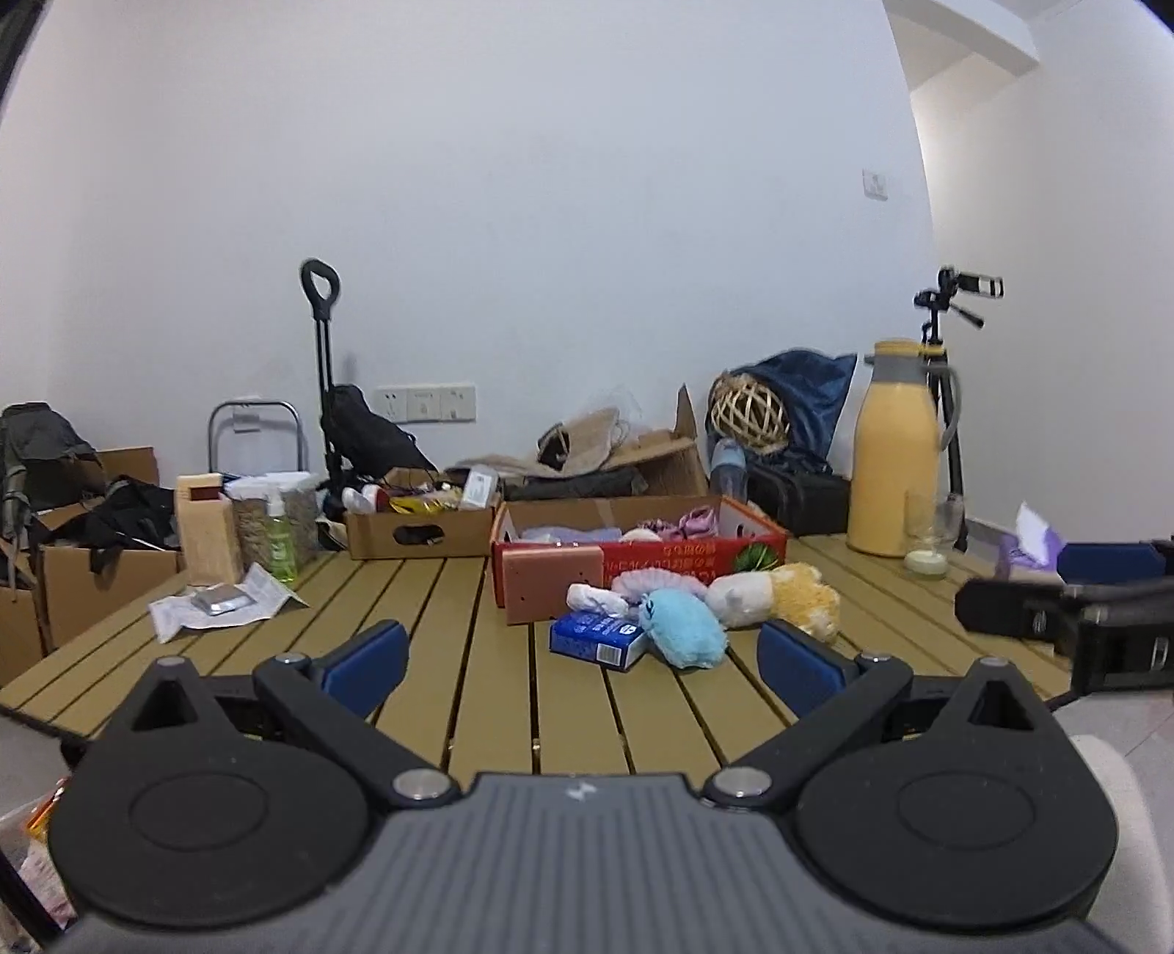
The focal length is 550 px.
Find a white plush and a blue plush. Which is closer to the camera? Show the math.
White plush: at (742, 591), depth ≈ 49.1 cm
Blue plush: at (683, 628), depth ≈ 43.3 cm
Depths: 43.3 < 49.1
Closer to the camera: blue plush
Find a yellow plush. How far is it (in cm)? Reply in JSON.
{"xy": [808, 599], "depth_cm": 45.4}
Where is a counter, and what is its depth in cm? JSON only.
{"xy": [470, 705], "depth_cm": 37.8}
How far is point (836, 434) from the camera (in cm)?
137.9
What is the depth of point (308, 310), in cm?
120.0
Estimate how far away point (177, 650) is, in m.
0.41
